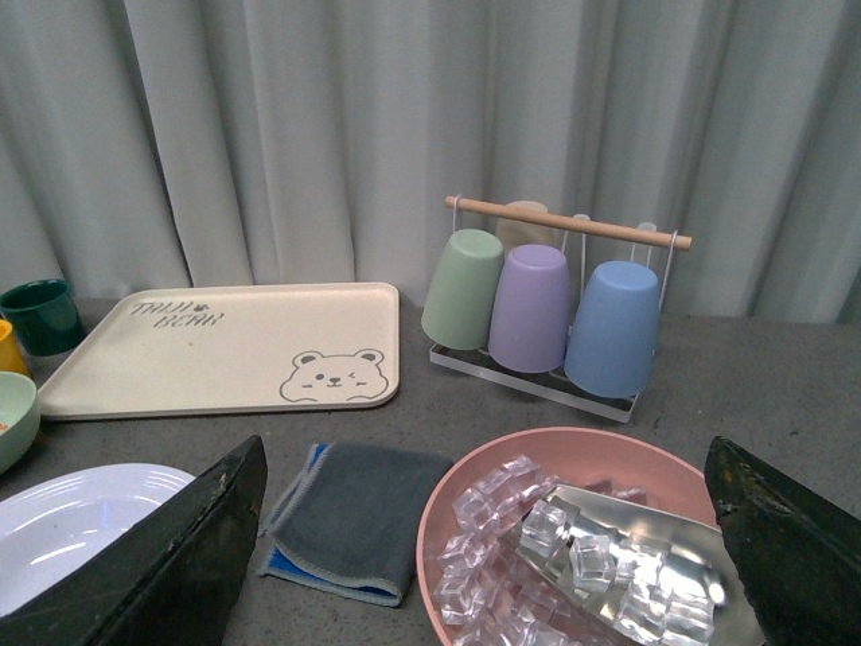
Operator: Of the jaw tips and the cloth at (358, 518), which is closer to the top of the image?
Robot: The jaw tips are closer to the top edge than the cloth at (358, 518).
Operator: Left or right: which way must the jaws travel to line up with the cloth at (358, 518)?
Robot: Pretty sure it's left.
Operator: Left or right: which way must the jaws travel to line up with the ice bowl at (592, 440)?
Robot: Pretty sure it's right.
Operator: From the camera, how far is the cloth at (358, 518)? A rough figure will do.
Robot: 42 cm, roughly.
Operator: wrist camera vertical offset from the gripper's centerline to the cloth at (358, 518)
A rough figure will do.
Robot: Estimate: 27 cm down.
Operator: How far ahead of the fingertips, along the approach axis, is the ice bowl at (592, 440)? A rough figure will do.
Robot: Something like 21 cm.
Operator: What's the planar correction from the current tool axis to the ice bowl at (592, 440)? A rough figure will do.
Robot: It's 11 cm right and 19 cm down.
